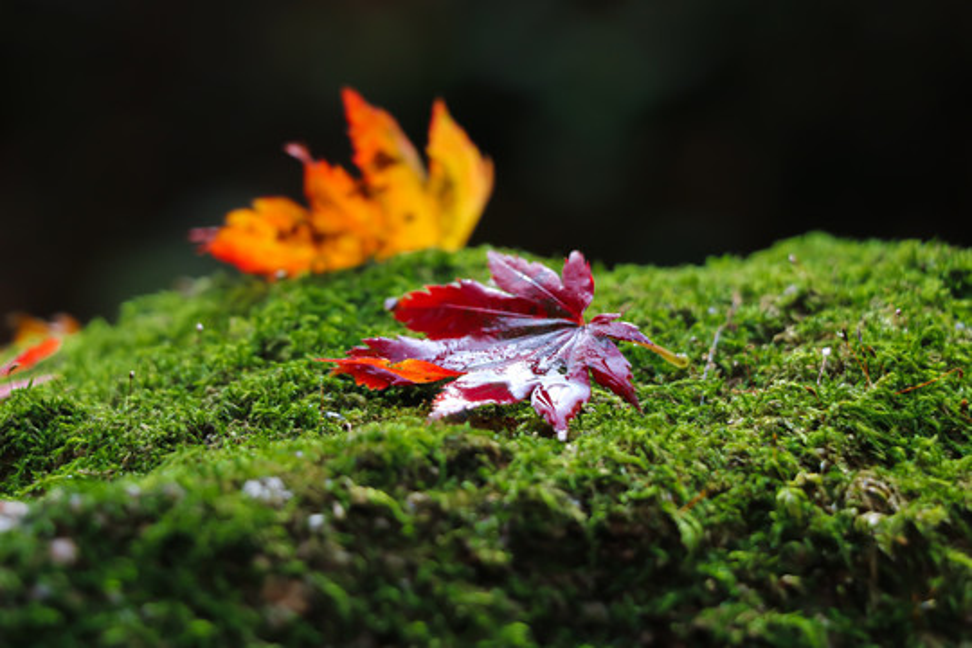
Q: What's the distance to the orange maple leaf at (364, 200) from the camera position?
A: 205 millimeters
